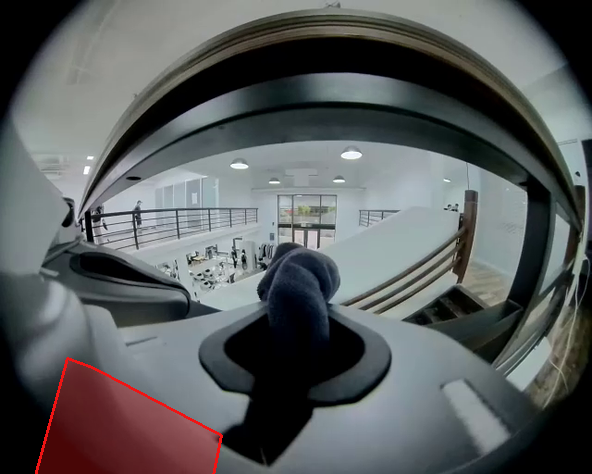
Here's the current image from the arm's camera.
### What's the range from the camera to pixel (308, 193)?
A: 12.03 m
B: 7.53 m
B

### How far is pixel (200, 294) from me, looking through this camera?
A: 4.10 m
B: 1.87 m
A

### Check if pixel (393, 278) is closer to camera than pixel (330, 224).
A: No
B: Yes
B

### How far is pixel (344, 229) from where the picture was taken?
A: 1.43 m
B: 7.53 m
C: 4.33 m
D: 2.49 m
B

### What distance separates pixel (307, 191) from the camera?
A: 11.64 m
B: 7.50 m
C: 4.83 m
B

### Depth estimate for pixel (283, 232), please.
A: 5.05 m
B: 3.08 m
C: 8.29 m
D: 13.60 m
C

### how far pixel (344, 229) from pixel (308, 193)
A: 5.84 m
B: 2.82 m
B

